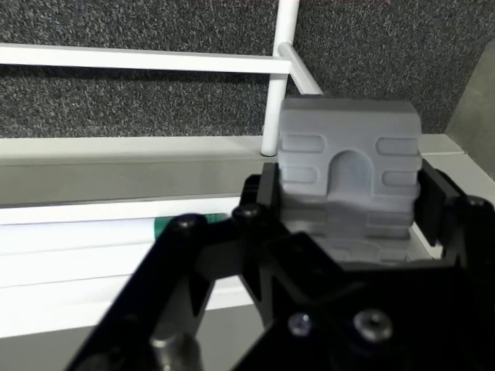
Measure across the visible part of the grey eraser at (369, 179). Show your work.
True span ≈ 6.0 cm
Edges: (281, 176), (417, 182)
Span in pixels = √((417 - 281)² + (182 - 176)²) = 136 px
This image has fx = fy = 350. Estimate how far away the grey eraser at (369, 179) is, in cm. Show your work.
Depth = focal length · true span / span in pixels = 350 · 6.0 / 136 = 15.4 cm
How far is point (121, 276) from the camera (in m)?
0.243
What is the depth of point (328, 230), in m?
0.161
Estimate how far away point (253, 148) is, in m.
0.947
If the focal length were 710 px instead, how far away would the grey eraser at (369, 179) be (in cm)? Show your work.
Depth = focal length · true span / span in pixels = 710 · 6.0 / 136 = 31.3 cm
